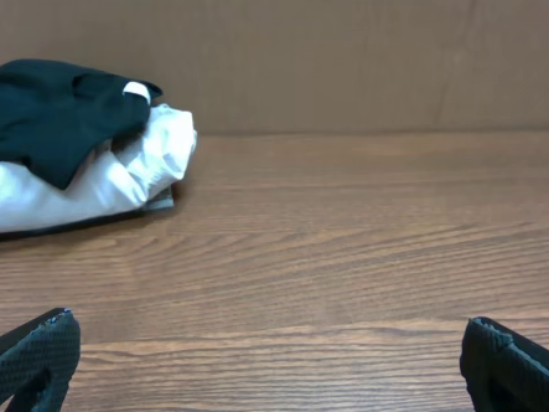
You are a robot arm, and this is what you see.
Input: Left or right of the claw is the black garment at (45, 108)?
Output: left
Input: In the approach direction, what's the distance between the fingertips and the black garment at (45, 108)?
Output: approximately 31.7cm
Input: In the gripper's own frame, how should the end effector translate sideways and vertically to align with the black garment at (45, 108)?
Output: left: 22.5cm and down: 2.9cm
